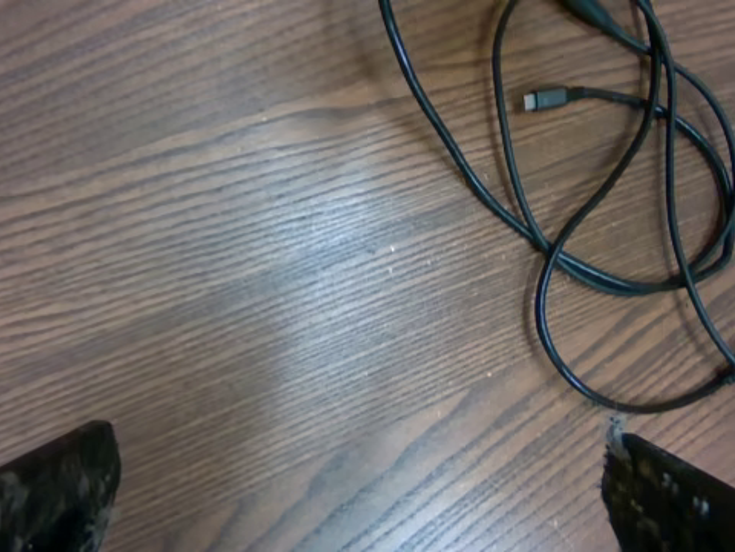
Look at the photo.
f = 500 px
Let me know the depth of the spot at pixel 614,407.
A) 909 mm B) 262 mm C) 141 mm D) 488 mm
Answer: B)
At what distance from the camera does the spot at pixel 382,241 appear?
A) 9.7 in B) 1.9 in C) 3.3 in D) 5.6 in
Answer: A)
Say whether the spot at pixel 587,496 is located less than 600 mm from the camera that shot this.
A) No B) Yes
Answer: B)
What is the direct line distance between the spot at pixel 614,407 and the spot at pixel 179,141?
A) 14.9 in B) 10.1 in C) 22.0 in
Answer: B)
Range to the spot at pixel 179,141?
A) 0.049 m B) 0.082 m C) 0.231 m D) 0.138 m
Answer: C)
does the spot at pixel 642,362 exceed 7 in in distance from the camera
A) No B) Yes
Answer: B)
